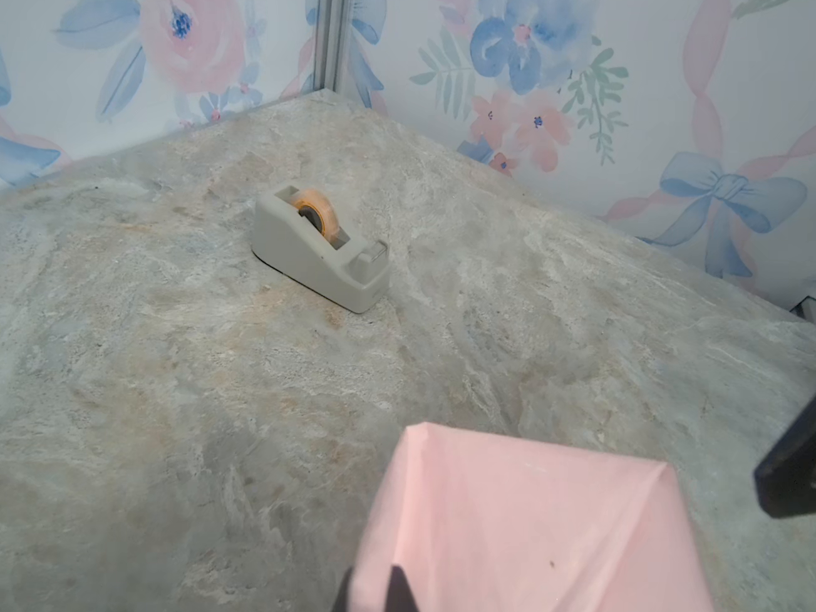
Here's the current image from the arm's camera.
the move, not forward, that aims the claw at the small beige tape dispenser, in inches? Left: 2.1 inches, then up: 0.1 inches
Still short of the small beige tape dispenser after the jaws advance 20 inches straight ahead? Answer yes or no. No
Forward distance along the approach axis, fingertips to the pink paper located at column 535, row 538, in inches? 0.6 inches
